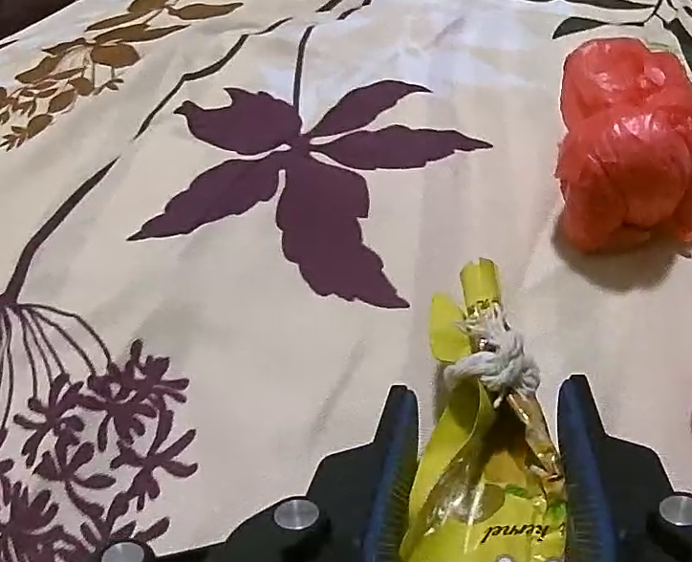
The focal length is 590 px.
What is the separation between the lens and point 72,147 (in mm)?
243

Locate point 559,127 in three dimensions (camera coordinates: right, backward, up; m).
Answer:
(0.082, -0.212, 0.060)

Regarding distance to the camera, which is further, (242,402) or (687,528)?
(242,402)

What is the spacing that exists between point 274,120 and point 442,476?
6.68 inches

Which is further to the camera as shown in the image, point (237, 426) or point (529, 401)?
point (237, 426)

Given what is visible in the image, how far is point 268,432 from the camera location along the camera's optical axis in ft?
0.470

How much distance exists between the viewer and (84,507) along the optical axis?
13.3cm

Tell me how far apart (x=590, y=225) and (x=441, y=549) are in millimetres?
100

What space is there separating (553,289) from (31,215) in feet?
0.651

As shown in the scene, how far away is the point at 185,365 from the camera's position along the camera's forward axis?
0.159 metres

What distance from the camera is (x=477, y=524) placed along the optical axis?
105 mm

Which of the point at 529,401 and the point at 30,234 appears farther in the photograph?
the point at 30,234

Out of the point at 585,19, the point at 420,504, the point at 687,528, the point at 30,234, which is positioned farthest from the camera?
the point at 585,19

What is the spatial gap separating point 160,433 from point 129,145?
0.456ft

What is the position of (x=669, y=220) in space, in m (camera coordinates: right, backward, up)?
(0.097, -0.157, 0.018)

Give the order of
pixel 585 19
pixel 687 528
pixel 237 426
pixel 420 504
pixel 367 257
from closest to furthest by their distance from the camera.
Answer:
pixel 687 528, pixel 420 504, pixel 237 426, pixel 367 257, pixel 585 19

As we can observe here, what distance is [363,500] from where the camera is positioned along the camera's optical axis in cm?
8.4

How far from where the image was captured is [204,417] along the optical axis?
0.148 metres

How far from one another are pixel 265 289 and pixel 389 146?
0.075 meters

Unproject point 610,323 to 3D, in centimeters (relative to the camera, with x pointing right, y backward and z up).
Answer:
(7.2, -15.0, -1.2)

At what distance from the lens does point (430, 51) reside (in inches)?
10.19

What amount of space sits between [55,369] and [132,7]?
36.0 cm

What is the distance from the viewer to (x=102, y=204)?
0.212 meters
